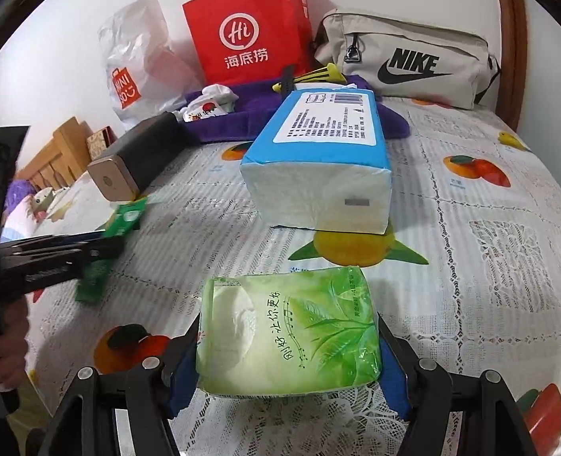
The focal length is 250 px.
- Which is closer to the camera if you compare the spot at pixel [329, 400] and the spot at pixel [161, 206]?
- the spot at pixel [329, 400]
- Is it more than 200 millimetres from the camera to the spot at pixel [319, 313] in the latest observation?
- no
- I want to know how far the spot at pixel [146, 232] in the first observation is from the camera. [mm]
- about 206 millimetres
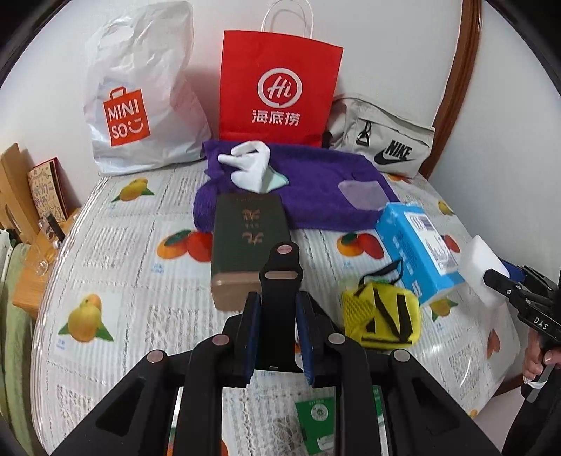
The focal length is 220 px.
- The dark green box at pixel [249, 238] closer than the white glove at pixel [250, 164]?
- yes
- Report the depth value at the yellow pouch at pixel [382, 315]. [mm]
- about 201 millimetres
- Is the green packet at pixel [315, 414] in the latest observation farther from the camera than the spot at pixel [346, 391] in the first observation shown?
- yes
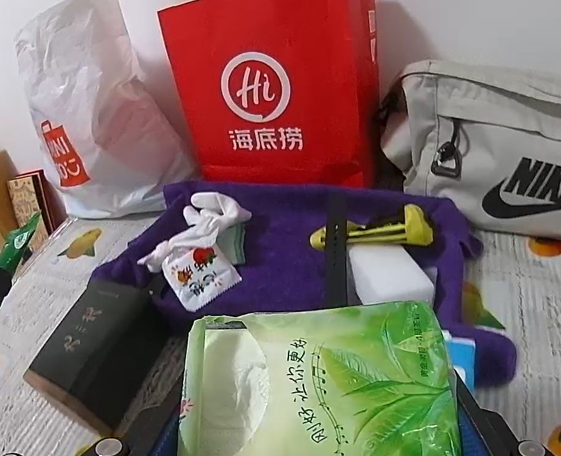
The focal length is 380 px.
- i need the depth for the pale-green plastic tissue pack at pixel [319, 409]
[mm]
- about 87 millimetres
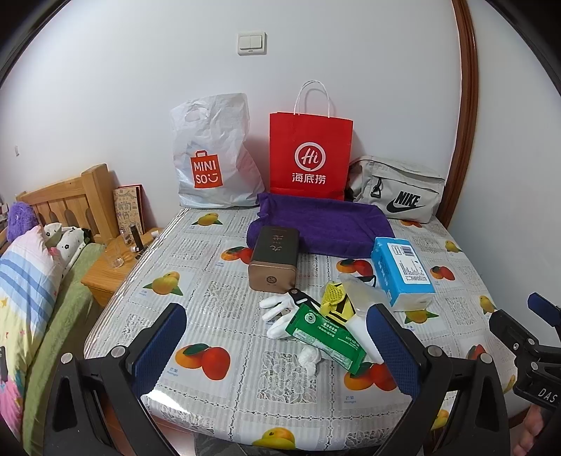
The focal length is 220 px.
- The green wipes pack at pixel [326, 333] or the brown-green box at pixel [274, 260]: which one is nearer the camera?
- the green wipes pack
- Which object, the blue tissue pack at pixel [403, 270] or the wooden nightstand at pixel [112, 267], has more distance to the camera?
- the wooden nightstand
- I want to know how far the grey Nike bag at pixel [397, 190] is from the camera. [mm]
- about 566 millimetres
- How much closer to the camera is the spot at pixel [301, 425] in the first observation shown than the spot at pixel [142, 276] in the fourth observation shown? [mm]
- 303 millimetres
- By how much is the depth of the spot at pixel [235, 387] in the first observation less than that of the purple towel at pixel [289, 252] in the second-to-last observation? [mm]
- 320 millimetres
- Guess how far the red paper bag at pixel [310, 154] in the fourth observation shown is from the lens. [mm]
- about 554 millimetres
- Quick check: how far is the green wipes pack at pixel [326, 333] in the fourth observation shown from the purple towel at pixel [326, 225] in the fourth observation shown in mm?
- about 333 millimetres
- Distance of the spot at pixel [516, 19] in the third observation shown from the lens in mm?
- about 352 millimetres
